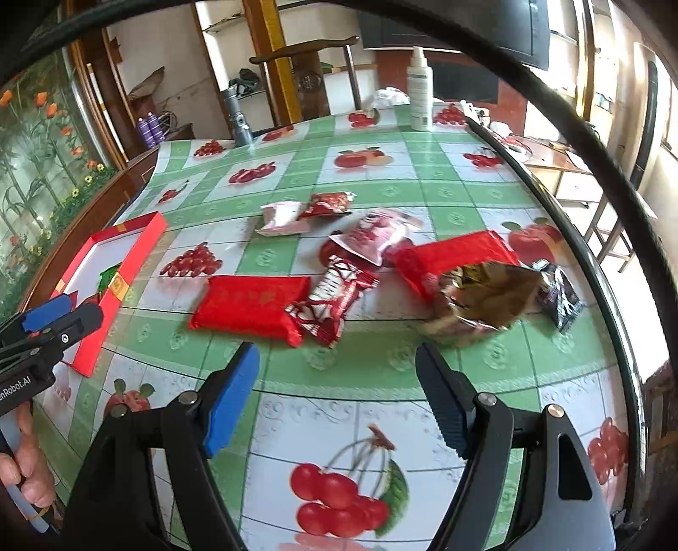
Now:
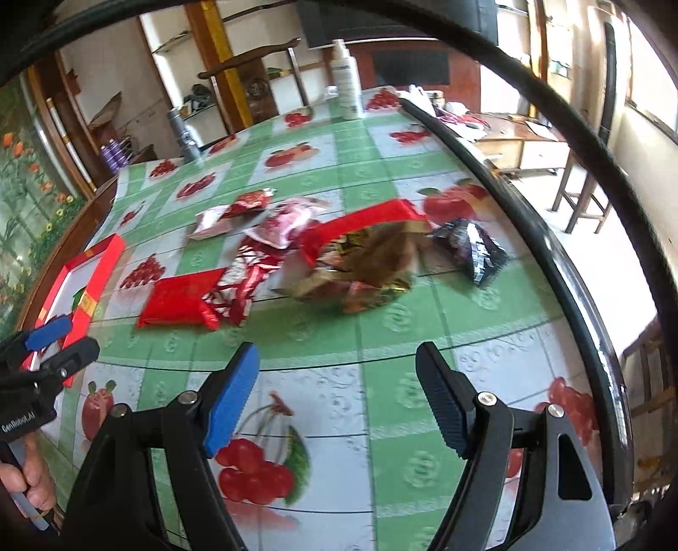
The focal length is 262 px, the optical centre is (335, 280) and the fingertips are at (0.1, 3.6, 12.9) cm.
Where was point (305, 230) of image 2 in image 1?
[400, 249]
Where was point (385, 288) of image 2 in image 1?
[499, 329]
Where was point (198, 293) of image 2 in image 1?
[275, 301]
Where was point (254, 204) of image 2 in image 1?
[340, 209]
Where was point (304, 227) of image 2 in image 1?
[398, 245]
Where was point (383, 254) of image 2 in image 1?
[508, 297]
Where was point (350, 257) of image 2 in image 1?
[468, 292]
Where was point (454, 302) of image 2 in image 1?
[540, 344]
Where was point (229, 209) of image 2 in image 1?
[309, 208]
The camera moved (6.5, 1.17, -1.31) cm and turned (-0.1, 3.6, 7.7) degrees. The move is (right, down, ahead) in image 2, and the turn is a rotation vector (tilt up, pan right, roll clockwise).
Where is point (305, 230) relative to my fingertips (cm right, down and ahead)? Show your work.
Match in image 1: (400, 249)
Lens distortion: small
Corrected for the turn = (400, 249) rotated by (0.1, -3.6, -7.7) degrees = (378, 242)
Parallax in x = 378 - 305 = 73 px
Pixels from centre = 378 - 335 = 43 px
Depth = (focal length × move right - pixels from centre × move ahead) / parallax = (262 × 6.5 - 43 × (-1.31)) / 73 = (1703 - (-56.33)) / 73 = 1759.33 / 73 = 24.1 cm
Right of the camera = (x - centre x) × depth / focal length = (305 - 335) × 24.1 / 262 = -2.8 cm
Down from the camera = (y - centre y) × depth / focal length = (230 - 280) × 24.1 / 262 = -4.6 cm
Offset = (right, down, depth) - fingertips = (-2.8, -4.6, 24.1) - (0.1, 3.6, 12.9) = (-2.9, -8.2, 11.2) cm
Between the fingers? no
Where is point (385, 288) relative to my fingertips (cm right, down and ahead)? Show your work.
Match in image 1: (499, 329)
Lens distortion: too large to triangulate
Depth by eye ≈ 15.4 cm
Right of the camera = (x - centre x) × depth / focal length = (385 - 335) × 15.4 / 262 = 2.9 cm
Down from the camera = (y - centre y) × depth / focal length = (288 - 280) × 15.4 / 262 = 0.5 cm
Offset = (right, down, depth) - fingertips = (2.9, 0.5, 15.4) - (0.1, 3.6, 12.9) = (2.8, -3.1, 2.5) cm
Between the fingers? no
